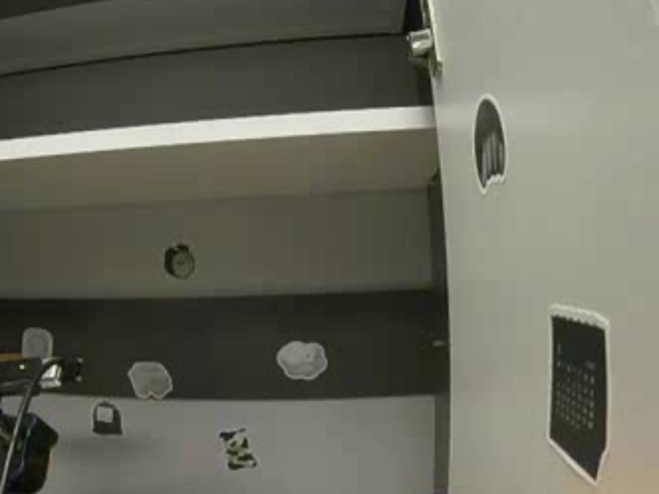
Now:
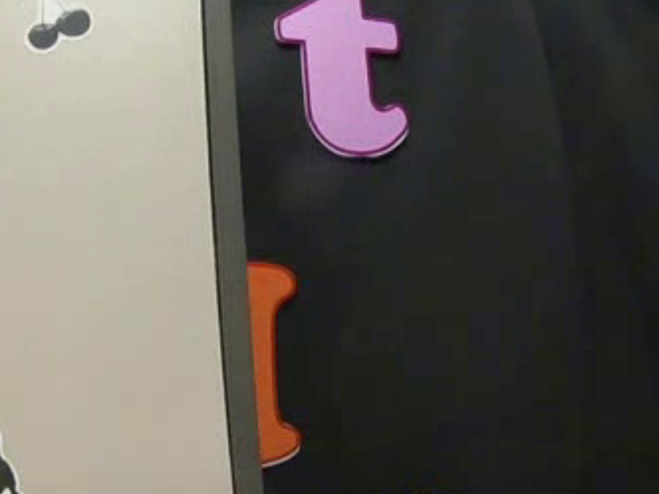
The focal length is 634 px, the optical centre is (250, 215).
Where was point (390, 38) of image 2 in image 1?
hidden
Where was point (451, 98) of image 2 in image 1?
out of view
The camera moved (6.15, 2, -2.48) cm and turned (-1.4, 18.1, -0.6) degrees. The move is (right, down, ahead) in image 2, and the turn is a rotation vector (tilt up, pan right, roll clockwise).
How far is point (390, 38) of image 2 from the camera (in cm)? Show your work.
Match in image 1: hidden, so can't triangulate
Depth by eye ≈ 100.3 cm
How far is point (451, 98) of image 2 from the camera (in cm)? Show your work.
Match in image 1: out of view, so can't triangulate
Depth by eye ≈ 99.9 cm
